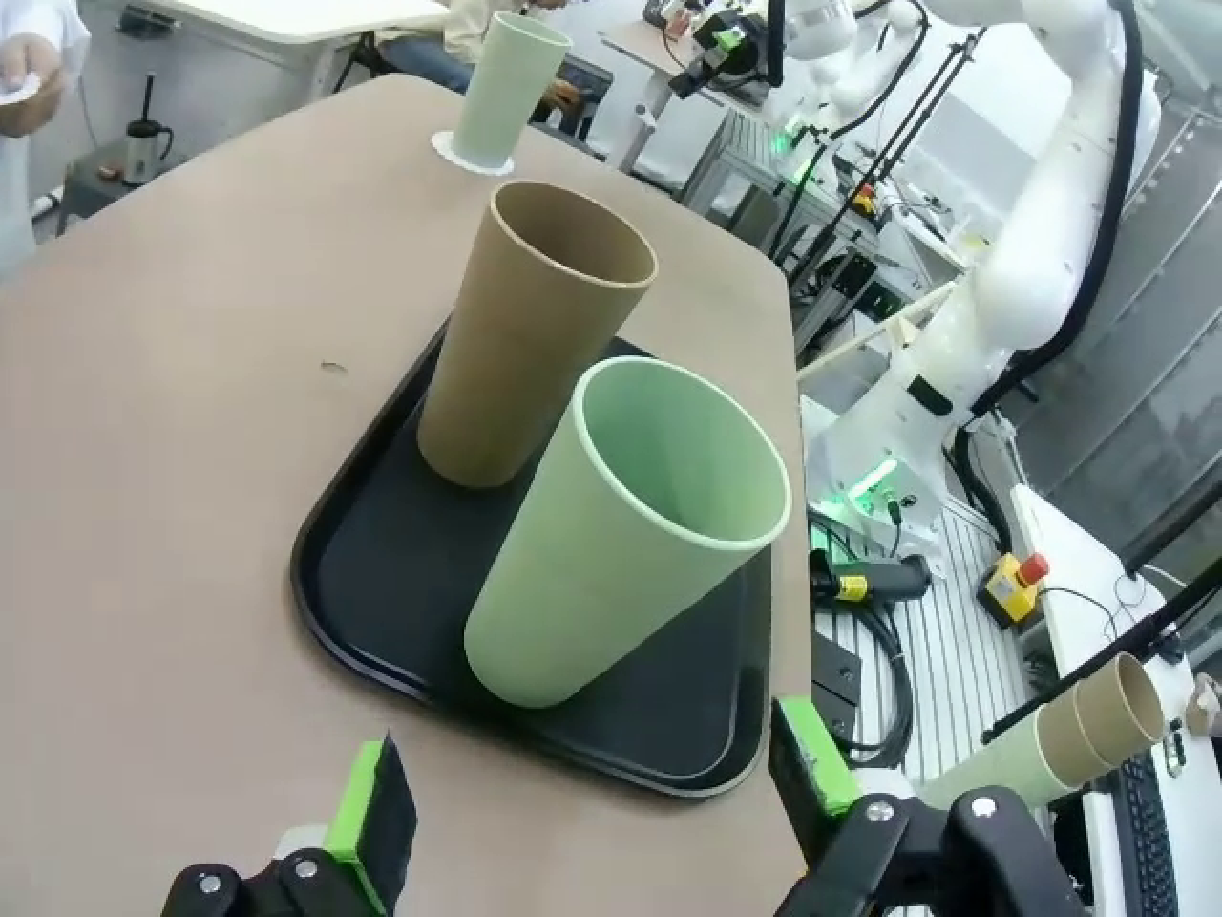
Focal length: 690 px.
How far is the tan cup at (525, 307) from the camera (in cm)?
37.4
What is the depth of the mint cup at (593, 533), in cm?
24.3
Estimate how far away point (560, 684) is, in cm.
29.8
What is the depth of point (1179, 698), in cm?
84.1
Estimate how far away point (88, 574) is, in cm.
25.3
